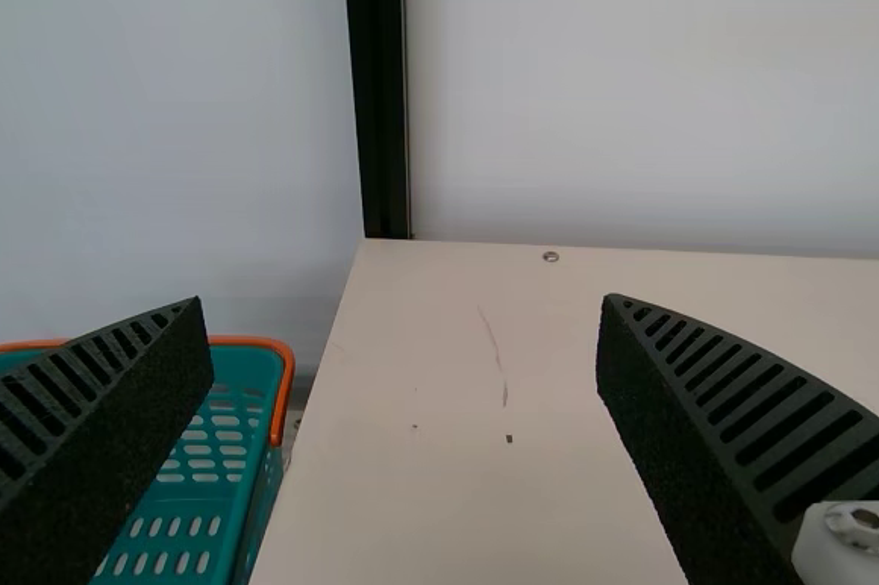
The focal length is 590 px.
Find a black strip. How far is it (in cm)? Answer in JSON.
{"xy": [382, 53], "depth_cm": 45.3}
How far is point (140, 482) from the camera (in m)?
0.103
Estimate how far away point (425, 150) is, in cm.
52.9
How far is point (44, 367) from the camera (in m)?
0.096
